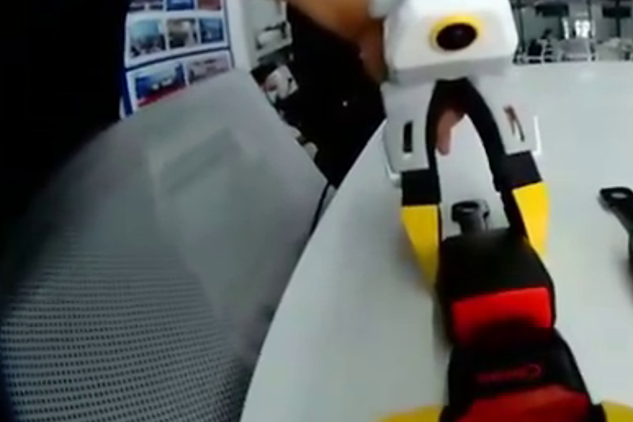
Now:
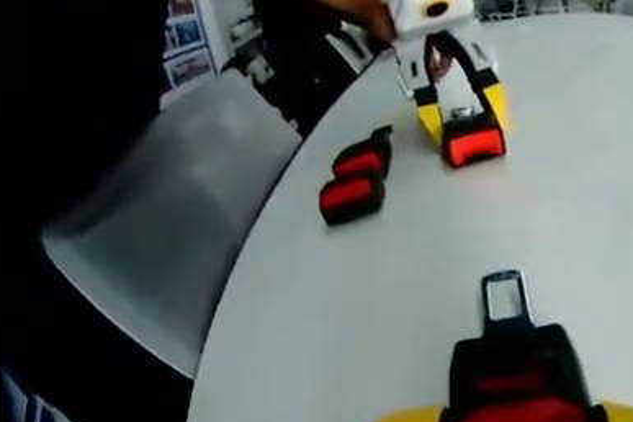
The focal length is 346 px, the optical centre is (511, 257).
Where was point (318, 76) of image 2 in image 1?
[347, 99]
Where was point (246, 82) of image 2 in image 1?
[258, 91]
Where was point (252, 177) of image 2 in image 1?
[257, 249]
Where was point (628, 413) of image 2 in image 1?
on the gripper
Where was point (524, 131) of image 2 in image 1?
out of view
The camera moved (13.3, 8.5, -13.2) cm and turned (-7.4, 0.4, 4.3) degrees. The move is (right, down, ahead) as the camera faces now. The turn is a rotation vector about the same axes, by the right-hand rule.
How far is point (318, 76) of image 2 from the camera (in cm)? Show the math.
Same point in image 1: (347, 99)
Lens distortion: too large to triangulate
Estimated depth: about 102.5 cm
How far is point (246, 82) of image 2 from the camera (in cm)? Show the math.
Same point in image 1: (258, 91)
Lens distortion: too large to triangulate
Estimated depth: about 38.1 cm
